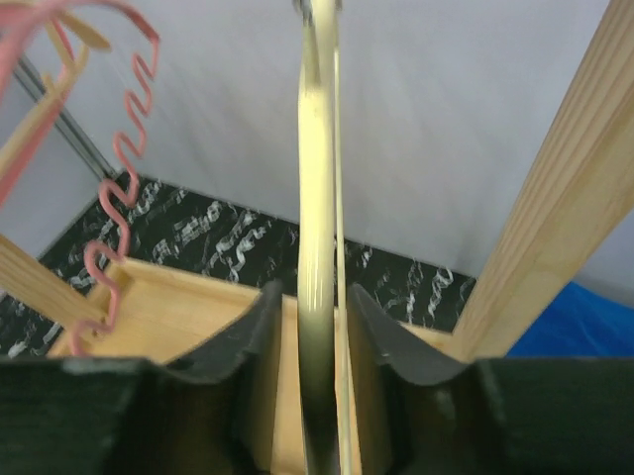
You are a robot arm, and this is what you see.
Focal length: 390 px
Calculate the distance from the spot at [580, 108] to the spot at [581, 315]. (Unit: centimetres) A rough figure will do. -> ~43 cm
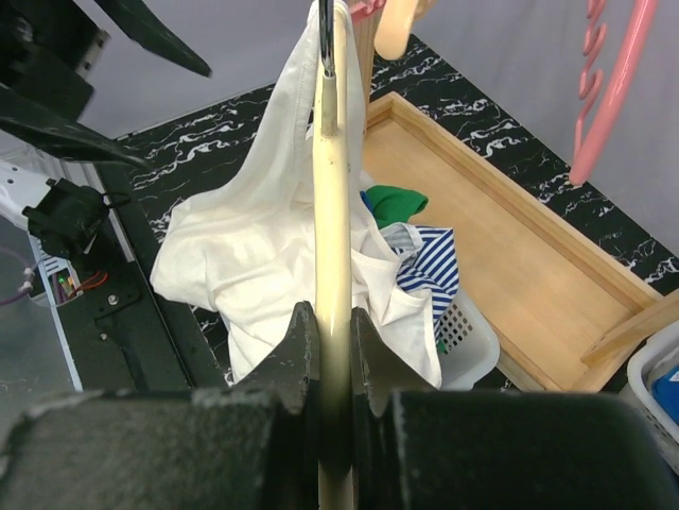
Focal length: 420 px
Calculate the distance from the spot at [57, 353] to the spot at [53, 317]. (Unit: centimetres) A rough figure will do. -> ~6 cm
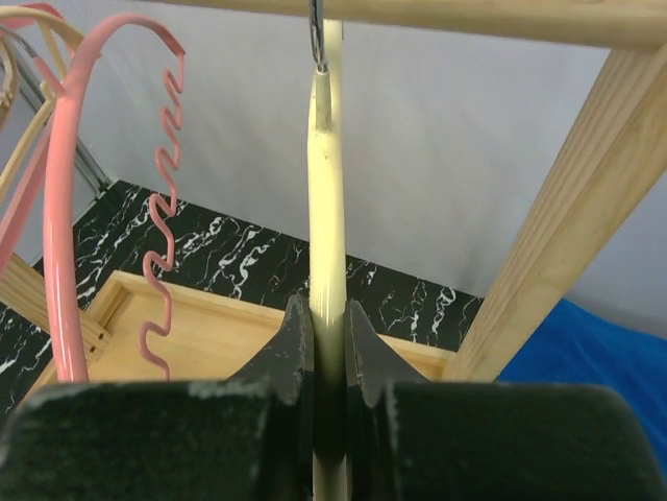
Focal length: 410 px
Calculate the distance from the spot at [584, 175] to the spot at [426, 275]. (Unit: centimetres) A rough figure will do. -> ~57 cm
